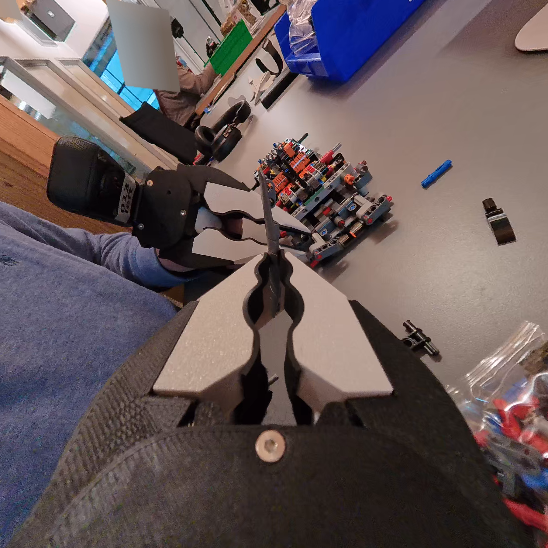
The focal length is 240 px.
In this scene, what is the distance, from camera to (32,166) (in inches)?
19.95

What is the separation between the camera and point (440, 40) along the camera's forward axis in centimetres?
28.0

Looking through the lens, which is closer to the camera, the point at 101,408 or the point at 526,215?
the point at 101,408

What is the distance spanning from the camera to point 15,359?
0.606ft

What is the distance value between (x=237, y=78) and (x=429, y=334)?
5.378 feet

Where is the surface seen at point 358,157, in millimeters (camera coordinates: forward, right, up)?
(271, 93, 128)

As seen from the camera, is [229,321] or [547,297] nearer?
[229,321]

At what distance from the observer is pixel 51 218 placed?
572mm

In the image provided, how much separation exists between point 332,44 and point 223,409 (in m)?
0.46

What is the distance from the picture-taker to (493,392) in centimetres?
11.1

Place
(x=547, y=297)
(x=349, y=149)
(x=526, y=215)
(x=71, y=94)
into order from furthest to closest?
(x=71, y=94)
(x=349, y=149)
(x=526, y=215)
(x=547, y=297)

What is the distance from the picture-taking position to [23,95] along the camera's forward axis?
10.483ft

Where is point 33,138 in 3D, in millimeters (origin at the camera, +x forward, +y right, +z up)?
(538, -523, 294)

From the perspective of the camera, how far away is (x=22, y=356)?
0.620 feet

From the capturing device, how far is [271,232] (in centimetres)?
13.8

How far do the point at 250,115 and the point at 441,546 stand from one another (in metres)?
0.83

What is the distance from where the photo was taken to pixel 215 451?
0.157ft

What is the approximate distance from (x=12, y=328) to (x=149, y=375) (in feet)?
0.72

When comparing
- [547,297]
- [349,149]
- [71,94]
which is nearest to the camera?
[547,297]

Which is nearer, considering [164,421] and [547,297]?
[164,421]

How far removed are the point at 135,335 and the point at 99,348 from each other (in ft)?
0.12

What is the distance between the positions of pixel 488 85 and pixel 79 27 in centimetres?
692.4

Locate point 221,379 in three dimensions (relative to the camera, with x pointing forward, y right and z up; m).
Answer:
(0.065, -0.014, -0.029)
